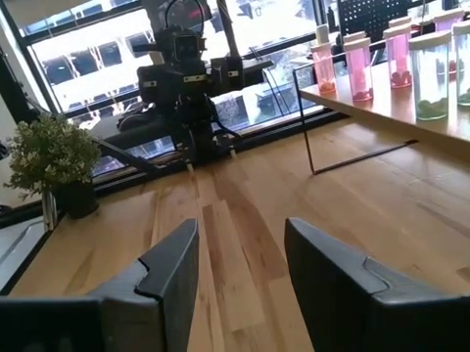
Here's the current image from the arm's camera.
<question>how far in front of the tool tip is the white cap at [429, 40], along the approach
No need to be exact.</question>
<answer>Close to 6 in.</answer>
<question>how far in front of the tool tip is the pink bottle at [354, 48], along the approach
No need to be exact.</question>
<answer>Close to 14 in.</answer>
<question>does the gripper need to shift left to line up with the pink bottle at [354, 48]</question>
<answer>nope</answer>
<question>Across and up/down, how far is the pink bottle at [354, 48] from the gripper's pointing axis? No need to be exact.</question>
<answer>Shift 7 in right and 3 in up.</answer>
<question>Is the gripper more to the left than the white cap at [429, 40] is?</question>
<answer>yep</answer>
